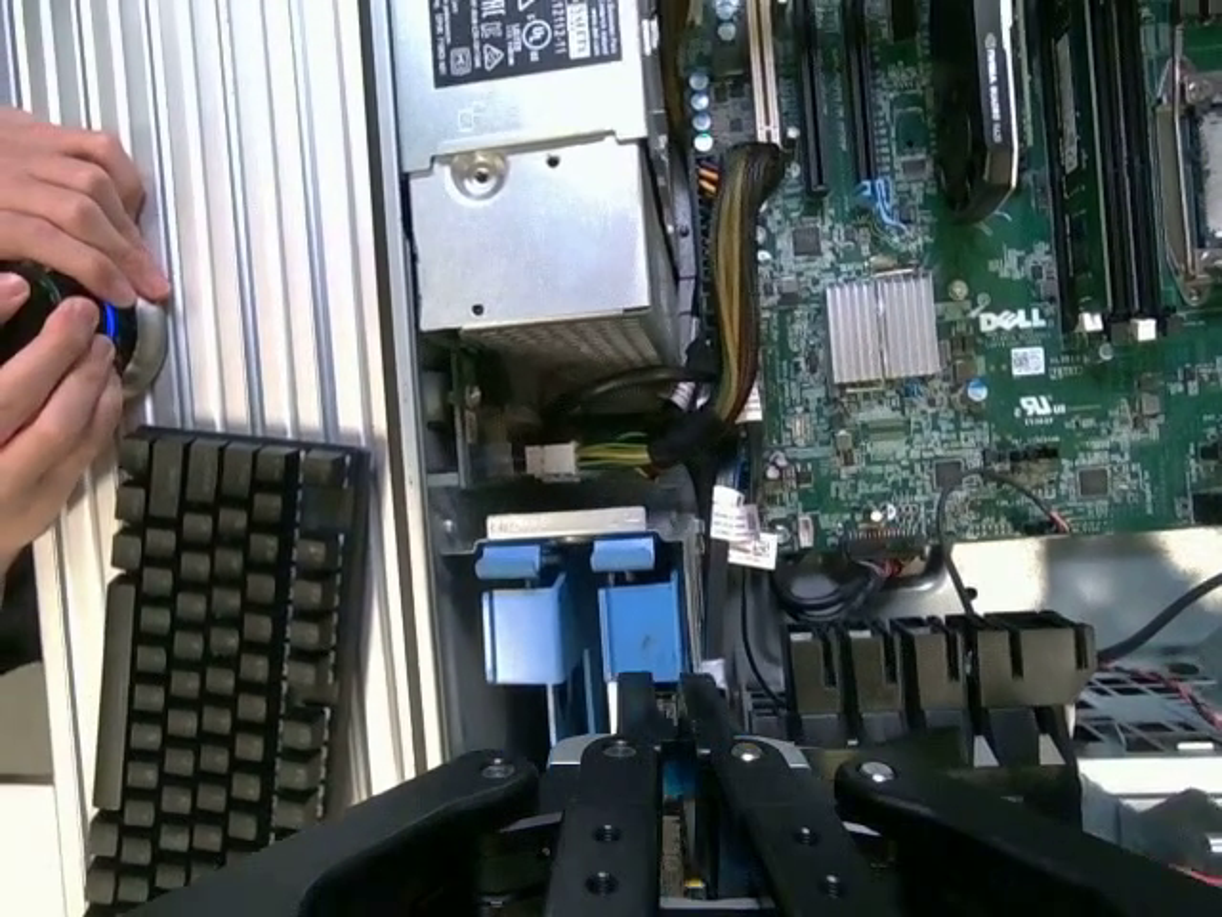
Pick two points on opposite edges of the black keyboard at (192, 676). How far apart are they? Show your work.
Real span ≈ 12.0 cm
Opposite edges: (103, 670), (338, 688)
Span in pixels = sqrt((338 - 103)^2 + (688 - 670)^2) = 236 px
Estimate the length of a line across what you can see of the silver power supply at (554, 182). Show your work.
Real span ≈ 7.2 cm
Opposite edges: (410, 196), (668, 172)
Span in pixels = sqrt((668 - 410)^2 + (196 - 172)^2) = 259 px
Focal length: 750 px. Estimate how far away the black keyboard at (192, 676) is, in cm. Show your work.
Depth = focal length * real span / span in pixels = 750 * 12.0 / 236 = 38.1 cm
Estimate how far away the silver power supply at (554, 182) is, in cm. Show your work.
Depth = focal length * real span / span in pixels = 750 * 7.2 / 259 = 20.8 cm
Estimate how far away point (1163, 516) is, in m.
0.313
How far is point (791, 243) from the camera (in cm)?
33.3
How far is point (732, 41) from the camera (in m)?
0.329
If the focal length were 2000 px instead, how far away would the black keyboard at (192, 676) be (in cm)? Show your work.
Depth = focal length * real span / span in pixels = 2000 * 12.0 / 236 = 101.7 cm
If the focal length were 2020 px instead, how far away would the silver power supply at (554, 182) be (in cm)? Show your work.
Depth = focal length * real span / span in pixels = 2020 * 7.2 / 259 = 56.2 cm
